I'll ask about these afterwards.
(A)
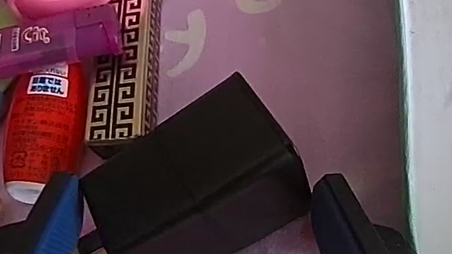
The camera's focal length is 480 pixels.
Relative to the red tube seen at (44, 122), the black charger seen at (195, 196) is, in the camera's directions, 50 mm right, 10 mm down and 48 mm back.
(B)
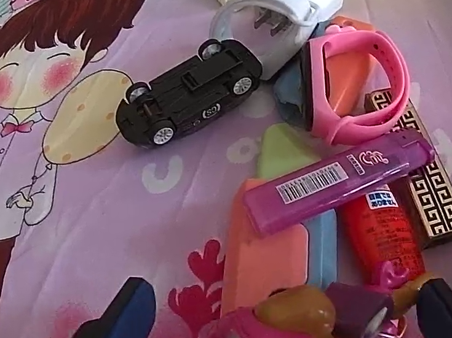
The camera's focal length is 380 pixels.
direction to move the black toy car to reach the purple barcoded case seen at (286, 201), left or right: right
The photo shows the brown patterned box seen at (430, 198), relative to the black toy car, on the right.
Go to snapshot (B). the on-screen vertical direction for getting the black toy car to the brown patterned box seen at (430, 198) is down
